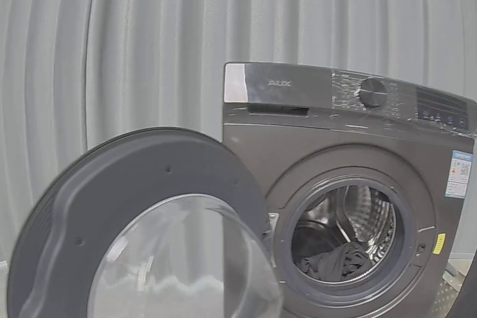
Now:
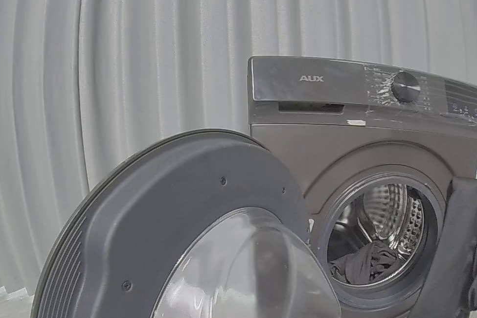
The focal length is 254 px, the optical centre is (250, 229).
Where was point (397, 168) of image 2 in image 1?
[362, 170]
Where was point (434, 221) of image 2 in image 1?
[401, 225]
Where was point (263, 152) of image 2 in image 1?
[213, 148]
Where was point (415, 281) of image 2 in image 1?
[380, 282]
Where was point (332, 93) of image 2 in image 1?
[298, 97]
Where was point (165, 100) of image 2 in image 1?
[164, 95]
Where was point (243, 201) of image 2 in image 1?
[189, 188]
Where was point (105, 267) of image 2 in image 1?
[65, 226]
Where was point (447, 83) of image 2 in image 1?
[419, 90]
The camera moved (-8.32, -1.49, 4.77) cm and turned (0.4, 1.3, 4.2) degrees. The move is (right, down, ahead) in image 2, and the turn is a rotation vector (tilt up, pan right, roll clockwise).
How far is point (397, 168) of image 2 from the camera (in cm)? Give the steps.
Match in image 1: (362, 170)
Lens distortion: too large to triangulate
Depth by eye ≈ 47.8 cm
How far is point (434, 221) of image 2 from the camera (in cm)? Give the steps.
Match in image 1: (401, 225)
Lens distortion: too large to triangulate
Depth by eye ≈ 52.3 cm
